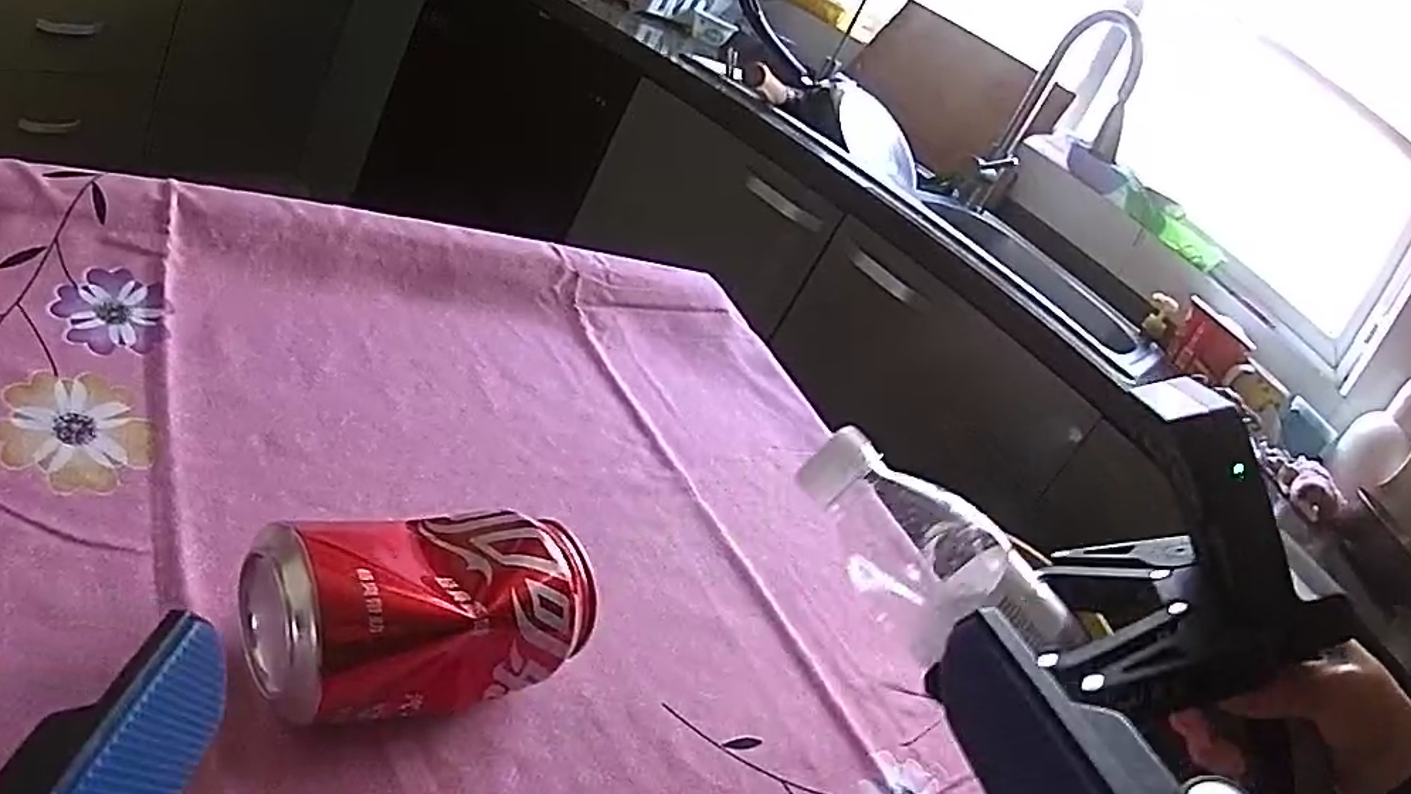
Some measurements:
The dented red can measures 2.5 inches across.
